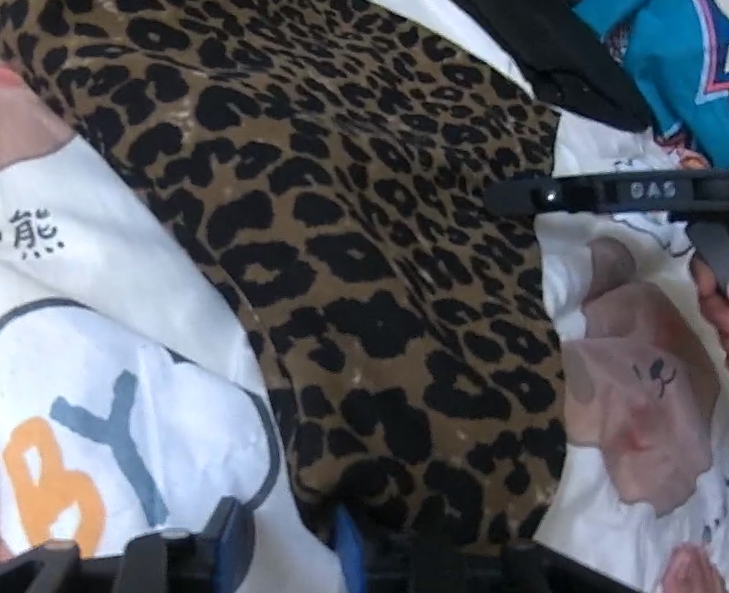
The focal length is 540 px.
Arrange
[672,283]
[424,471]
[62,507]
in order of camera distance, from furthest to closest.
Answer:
[672,283] → [424,471] → [62,507]

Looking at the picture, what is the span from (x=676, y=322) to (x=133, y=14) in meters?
0.386

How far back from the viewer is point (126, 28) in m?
0.221

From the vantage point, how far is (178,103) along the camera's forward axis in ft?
0.658

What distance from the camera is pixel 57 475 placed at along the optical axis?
0.442 feet

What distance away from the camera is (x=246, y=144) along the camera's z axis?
7.98 inches

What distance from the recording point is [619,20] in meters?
0.580

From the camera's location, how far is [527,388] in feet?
0.720

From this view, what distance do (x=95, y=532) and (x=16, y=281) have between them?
0.093 metres

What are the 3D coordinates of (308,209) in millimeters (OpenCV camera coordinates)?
(-20, -33, 201)

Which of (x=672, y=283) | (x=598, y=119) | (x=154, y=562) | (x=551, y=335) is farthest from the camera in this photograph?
(x=598, y=119)

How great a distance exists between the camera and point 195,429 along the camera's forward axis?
16.0cm

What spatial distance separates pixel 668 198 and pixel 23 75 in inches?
12.84

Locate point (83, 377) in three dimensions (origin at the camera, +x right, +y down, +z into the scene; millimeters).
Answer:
(-88, 23, 151)

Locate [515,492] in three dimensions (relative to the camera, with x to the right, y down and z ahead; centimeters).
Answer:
(5.8, 7.1, 18.6)

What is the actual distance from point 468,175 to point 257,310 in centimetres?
16.3

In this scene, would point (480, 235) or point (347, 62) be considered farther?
point (347, 62)

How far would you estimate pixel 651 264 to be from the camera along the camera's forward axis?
0.368m

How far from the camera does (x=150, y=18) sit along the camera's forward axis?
230 millimetres

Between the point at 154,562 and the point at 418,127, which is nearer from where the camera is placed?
the point at 154,562

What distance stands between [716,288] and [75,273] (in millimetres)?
314

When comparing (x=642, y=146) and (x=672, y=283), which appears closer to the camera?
(x=672, y=283)

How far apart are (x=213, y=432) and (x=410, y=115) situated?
0.758ft
